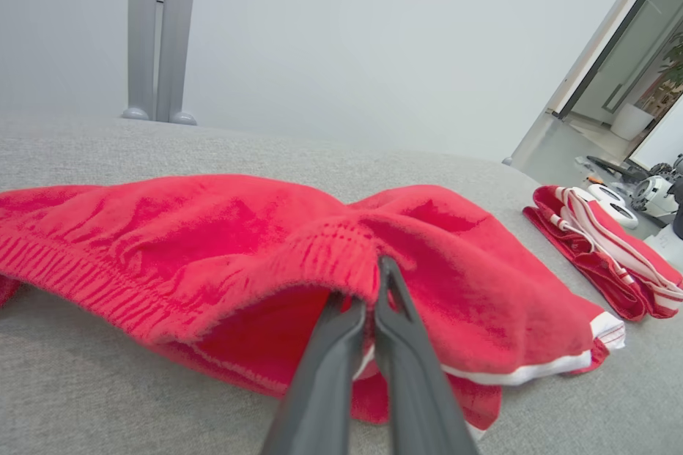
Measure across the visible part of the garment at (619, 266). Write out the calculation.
Actual size ≈ 18.1 cm
Edges: (534, 191), (673, 315)
Size in the image = √((673 - 534)² + (315 - 191)²) = 186 px
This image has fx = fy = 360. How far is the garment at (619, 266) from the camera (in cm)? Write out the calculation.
Distance from the camera = focal length · actual size / size in the image = 360 · 18.1 / 186 = 35.0 cm
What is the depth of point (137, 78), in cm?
52.2
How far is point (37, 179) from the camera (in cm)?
19.9
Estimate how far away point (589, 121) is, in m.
4.16
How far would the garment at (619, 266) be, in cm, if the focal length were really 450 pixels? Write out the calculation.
Distance from the camera = focal length · actual size / size in the image = 450 · 18.1 / 186 = 43.8 cm
